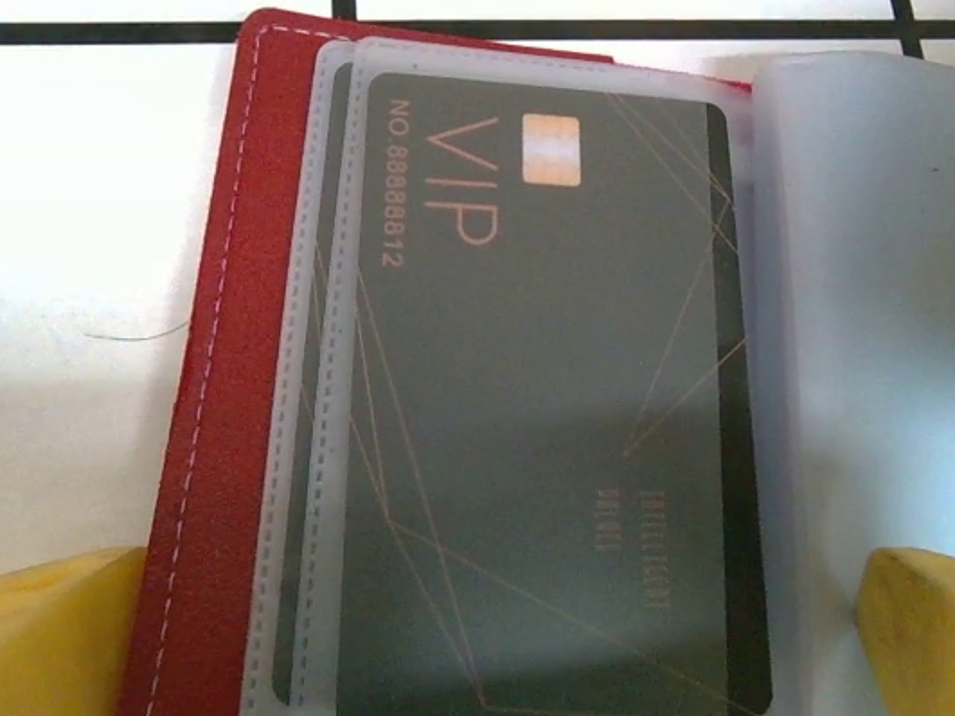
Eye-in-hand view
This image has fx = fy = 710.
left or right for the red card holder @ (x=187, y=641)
left

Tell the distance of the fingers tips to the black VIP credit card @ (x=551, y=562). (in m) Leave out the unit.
0.008

